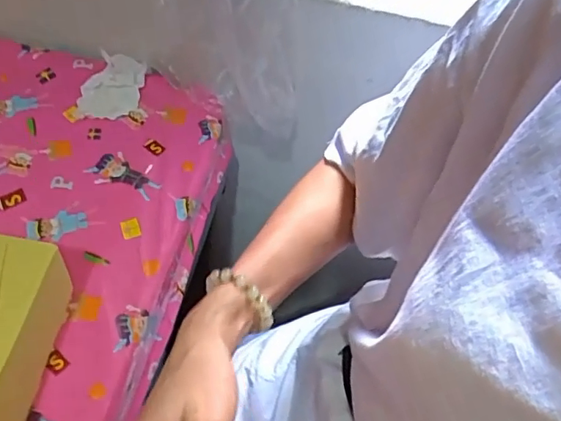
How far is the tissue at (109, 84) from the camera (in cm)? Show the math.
Edges: (120, 54), (104, 118)
Real size ≈ 7.7 cm
Apparent size = sqrt((120 - 104)^2 + (118 - 54)^2) = 66 px
Focal length ≈ 530 px
Distance from the camera = focal length * real size / apparent size = 530 * 7.7 / 66 = 61.8 cm
